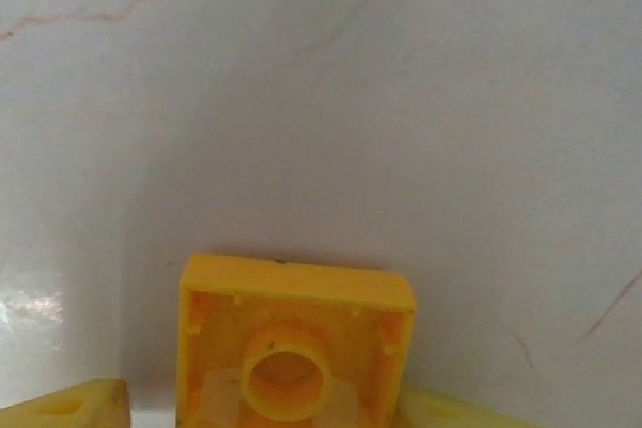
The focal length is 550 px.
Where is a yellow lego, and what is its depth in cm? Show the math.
Pixel: (293, 350)
Endpoints: (176, 400), (391, 409)
Apparent span = √((391 - 176)² + (409 - 400)²) = 215 px
Actual span ≈ 3.2 cm
Distance from the camera = focal length · actual span / apparent span = 550 · 3.2 / 215 = 8.2 cm
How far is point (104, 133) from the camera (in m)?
0.080
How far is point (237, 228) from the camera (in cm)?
8.3
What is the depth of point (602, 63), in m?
0.072
